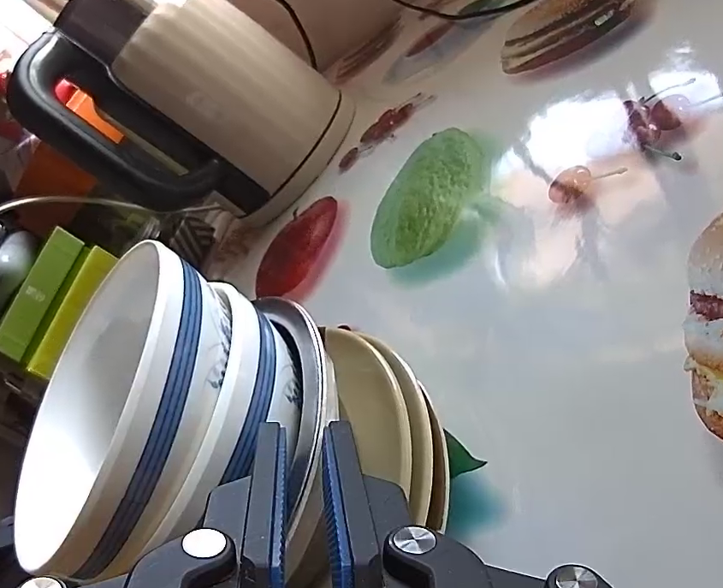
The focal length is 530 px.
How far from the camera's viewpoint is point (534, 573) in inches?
4.89

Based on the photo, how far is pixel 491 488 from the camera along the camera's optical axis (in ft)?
0.50

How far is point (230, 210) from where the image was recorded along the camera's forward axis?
16.89 inches

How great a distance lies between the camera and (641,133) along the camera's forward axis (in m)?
0.18

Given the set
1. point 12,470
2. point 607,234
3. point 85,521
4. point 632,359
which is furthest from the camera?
point 12,470

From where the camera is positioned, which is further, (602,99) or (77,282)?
(77,282)

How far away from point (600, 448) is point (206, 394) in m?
0.11

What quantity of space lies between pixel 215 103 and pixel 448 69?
167 millimetres

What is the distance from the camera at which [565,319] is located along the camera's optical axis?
165 mm

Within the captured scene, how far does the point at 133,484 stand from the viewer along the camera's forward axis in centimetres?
10.3

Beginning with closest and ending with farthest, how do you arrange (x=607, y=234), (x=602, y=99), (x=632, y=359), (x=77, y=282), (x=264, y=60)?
(x=632, y=359) < (x=607, y=234) < (x=602, y=99) < (x=264, y=60) < (x=77, y=282)

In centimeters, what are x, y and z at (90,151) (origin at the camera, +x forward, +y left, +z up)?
(30.4, 17.6, 9.6)

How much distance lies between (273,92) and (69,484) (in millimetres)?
307

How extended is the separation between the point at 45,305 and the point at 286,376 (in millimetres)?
450

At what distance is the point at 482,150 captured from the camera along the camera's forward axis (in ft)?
0.82

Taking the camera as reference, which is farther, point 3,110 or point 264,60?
point 3,110

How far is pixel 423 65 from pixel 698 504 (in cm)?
34.5

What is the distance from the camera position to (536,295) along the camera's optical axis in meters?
0.18

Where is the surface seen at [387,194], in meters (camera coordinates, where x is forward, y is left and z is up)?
(0.298, -0.015, 0.057)

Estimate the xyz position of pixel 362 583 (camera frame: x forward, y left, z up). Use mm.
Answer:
(73, -1, -45)

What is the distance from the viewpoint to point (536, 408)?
156 millimetres

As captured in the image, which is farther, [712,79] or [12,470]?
[12,470]

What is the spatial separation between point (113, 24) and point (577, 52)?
311 mm
